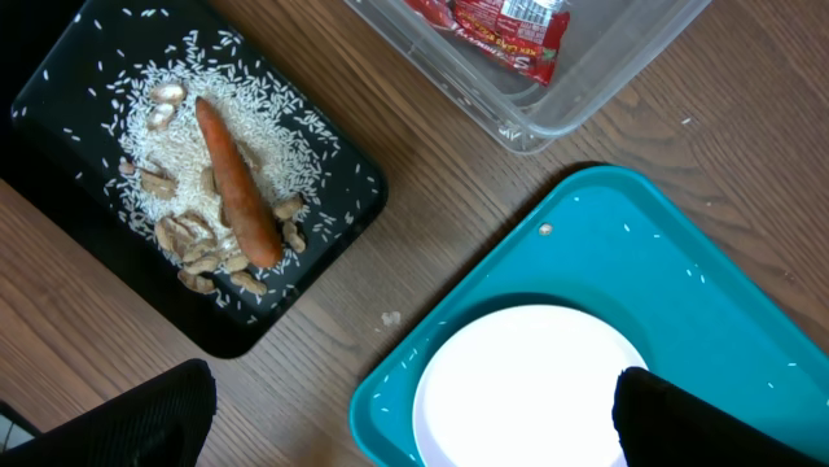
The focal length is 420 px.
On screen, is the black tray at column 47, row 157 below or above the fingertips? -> In the shot, the black tray at column 47, row 157 is above the fingertips.
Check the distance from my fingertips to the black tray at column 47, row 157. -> About 14.8 inches straight-line.
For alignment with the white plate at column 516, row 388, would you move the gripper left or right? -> Hmm, right.
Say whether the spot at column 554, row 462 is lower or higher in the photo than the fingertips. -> The spot at column 554, row 462 is lower in the photo.
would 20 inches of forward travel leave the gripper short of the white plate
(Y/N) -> N
